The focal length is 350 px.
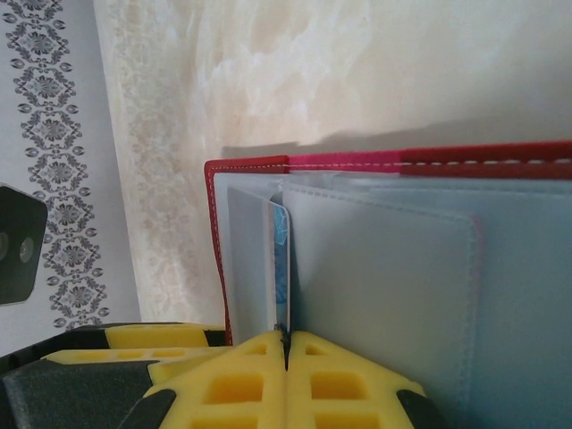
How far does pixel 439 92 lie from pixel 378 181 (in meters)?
0.021

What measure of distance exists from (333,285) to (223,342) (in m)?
0.096

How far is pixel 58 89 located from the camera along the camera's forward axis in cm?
49.4

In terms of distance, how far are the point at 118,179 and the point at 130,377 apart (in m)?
0.493

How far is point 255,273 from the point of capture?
124 mm

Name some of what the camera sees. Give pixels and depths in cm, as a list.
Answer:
- credit card (281, 259): 10.7 cm

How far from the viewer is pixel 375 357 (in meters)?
0.080

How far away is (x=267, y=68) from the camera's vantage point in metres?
0.114

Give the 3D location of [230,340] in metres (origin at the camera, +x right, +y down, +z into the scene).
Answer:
(-0.025, 0.055, 0.160)

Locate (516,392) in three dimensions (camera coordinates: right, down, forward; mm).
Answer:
(37, 28, 55)

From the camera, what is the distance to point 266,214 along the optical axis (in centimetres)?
11.1

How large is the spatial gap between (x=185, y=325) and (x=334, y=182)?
0.123 metres

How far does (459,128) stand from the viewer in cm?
6.2

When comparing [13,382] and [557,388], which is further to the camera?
[13,382]

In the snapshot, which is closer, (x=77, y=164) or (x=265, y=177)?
(x=265, y=177)

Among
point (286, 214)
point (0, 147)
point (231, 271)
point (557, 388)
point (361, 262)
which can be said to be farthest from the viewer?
point (0, 147)

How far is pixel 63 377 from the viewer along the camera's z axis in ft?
0.301

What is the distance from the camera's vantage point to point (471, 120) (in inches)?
2.37
